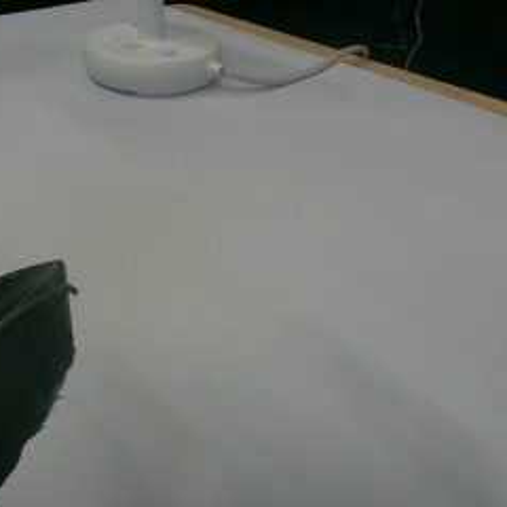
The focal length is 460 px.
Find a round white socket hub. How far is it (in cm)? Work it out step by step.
Pixel: (142, 66)
Endpoints: (85, 59), (218, 59)
Span in the image = 218 - 85 = 133 px
Real span ≈ 10.7 cm
Depth = focal length * real span / span in the image = 460 * 10.7 / 133 = 37.0 cm
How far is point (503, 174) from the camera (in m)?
0.312
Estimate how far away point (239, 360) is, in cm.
18.2
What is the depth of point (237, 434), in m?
0.158
